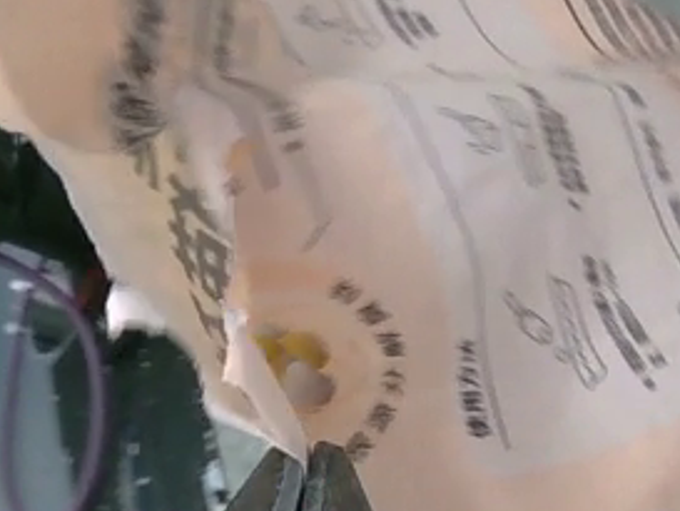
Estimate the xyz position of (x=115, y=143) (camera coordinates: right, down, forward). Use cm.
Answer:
(-3.8, -1.9, 16.9)

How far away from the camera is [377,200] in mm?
172

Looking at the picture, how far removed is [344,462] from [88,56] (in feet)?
0.271

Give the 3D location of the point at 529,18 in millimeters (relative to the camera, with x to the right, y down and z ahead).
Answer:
(49, -61, 260)

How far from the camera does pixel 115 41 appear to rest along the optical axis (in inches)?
6.72

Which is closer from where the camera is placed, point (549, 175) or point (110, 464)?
point (549, 175)

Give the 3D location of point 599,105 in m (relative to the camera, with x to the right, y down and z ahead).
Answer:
(0.053, -0.030, 0.205)

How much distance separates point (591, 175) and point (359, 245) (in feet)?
0.180

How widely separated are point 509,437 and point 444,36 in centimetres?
12.3

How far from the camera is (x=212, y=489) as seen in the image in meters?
0.458

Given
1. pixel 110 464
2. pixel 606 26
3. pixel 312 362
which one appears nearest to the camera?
pixel 312 362

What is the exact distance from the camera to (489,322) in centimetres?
17.5

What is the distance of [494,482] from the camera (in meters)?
0.168

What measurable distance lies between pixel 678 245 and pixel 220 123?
0.092 m

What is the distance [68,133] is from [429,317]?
68mm

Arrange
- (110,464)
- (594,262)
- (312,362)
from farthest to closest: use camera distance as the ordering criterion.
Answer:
1. (110,464)
2. (594,262)
3. (312,362)

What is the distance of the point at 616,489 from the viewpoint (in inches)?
6.76

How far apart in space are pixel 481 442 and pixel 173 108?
7.9 centimetres

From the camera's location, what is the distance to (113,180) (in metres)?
0.170

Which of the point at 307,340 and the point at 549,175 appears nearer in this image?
the point at 307,340

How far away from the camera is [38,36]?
159 millimetres

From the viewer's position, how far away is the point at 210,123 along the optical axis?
0.567 ft
